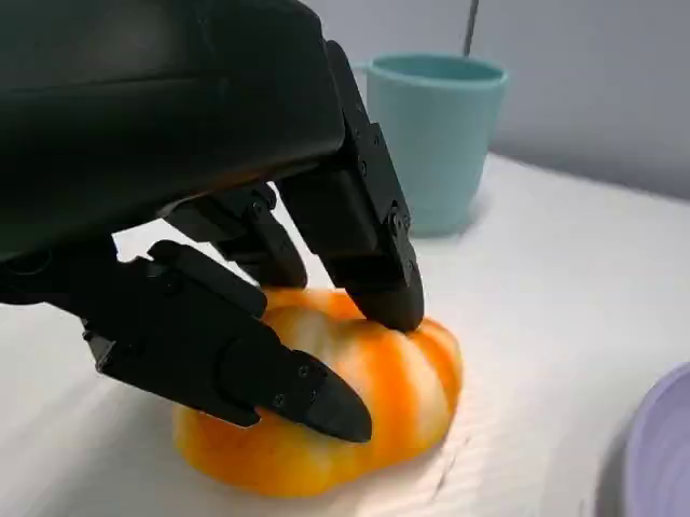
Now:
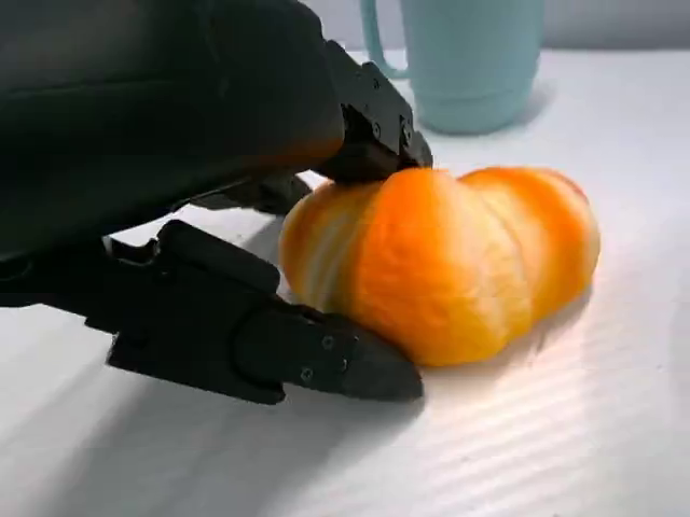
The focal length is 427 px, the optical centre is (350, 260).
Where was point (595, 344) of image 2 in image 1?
[477, 486]
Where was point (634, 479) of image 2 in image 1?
out of view
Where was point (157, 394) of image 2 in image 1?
[74, 494]
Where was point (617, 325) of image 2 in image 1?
[496, 469]
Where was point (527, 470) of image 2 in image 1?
out of view
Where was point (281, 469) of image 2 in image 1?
out of view
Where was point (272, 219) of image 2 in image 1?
hidden
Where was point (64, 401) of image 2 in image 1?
out of view
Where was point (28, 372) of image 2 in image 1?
out of view
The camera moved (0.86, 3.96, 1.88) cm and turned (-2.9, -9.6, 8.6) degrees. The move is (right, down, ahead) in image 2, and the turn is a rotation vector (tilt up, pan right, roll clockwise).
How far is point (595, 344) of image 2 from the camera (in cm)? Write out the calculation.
Same point in image 1: (477, 486)
Lens distortion: small
Corrected for the turn = (477, 486) rotated by (2.9, 9.6, -8.6) degrees = (589, 447)
Shift in y = 447 - 344 = 103 px
Pixels from centre = 447 - 260 = 187 px
Depth = (focal length · move down - pixels from centre · move ahead) / shift = (427 · 3.96 - 187 · 1.88) / 103 = (1690.92 - 351.56) / 103 = 1339.36 / 103 = 13.0 cm
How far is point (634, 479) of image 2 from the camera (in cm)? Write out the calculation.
Same point in image 1: out of view, so can't triangulate
Depth by eye ≈ 9.7 cm
